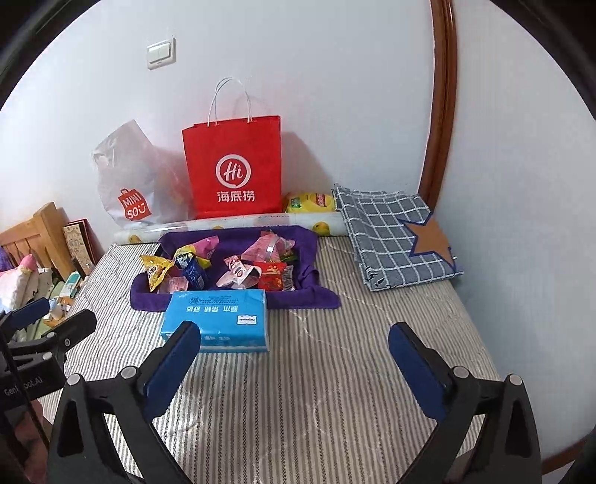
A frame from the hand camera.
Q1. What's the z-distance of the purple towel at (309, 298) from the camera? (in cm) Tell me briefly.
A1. Estimated at 38.2 cm.

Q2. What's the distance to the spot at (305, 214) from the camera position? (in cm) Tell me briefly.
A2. 55.1 cm from the camera.

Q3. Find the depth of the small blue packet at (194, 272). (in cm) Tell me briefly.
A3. 38.7 cm.

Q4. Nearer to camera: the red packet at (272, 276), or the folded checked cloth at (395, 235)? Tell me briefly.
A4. The red packet, by the look of it.

